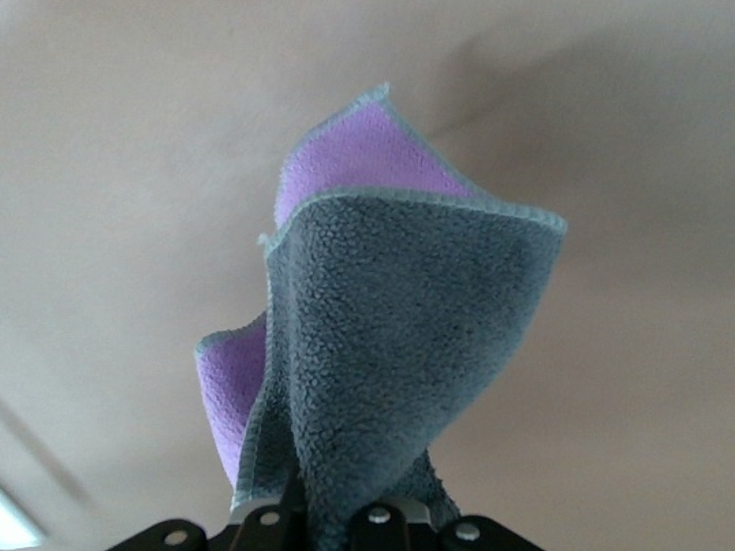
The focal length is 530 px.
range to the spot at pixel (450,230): 5.3 inches.
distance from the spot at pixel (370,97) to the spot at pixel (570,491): 11.3 inches.
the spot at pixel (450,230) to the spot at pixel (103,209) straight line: 11.9 inches.
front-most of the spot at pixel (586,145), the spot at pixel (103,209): The spot at pixel (586,145).
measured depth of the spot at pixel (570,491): 13.4 inches.
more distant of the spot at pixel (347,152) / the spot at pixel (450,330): The spot at pixel (347,152).
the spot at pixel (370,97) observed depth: 7.1 inches.
